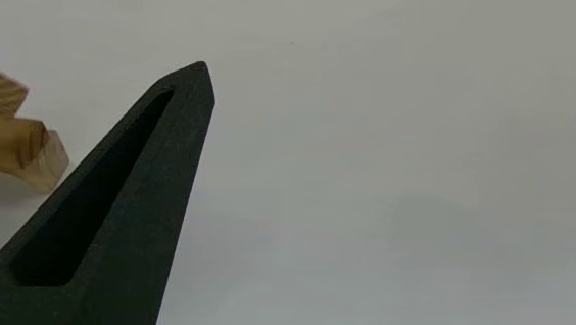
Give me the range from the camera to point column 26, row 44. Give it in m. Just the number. 0.556
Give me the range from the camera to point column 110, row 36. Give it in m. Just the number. 0.553
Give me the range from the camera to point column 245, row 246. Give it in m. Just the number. 0.382
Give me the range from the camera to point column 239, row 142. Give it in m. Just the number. 0.446
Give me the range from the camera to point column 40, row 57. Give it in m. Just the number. 0.540
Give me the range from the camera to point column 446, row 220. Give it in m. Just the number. 0.379
